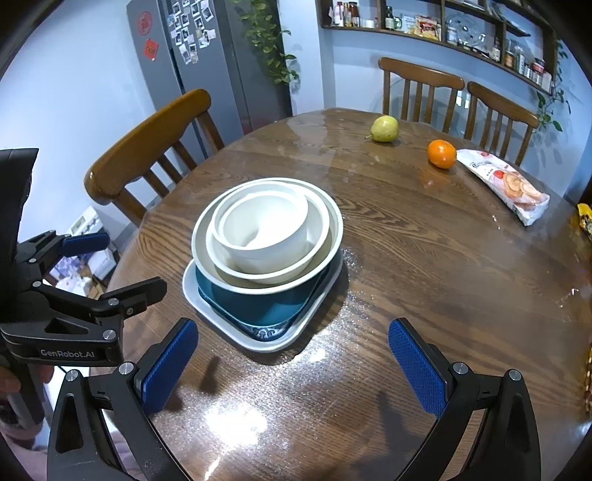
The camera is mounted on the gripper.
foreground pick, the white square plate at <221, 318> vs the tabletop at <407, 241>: The white square plate
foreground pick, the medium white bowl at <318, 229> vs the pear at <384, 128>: The medium white bowl
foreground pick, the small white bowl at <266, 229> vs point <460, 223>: The small white bowl at <266, 229>
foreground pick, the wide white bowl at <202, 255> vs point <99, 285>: The wide white bowl at <202, 255>
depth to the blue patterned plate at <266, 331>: 19cm
